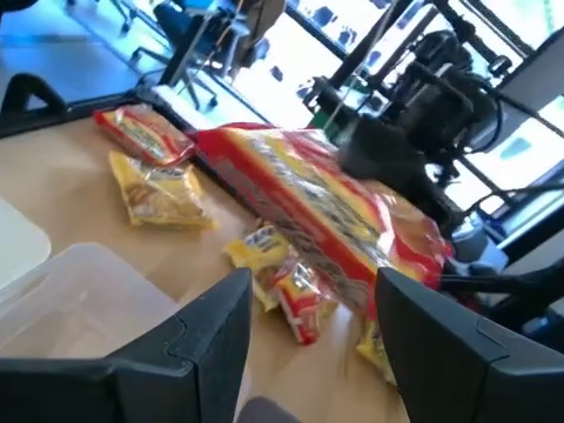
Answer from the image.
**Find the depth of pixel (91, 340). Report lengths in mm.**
Its depth is about 355 mm.

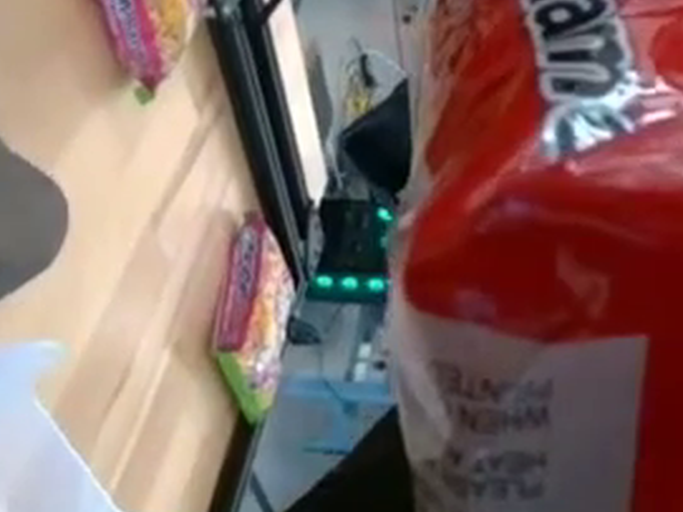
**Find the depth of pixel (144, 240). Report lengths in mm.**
Its depth is about 546 mm.

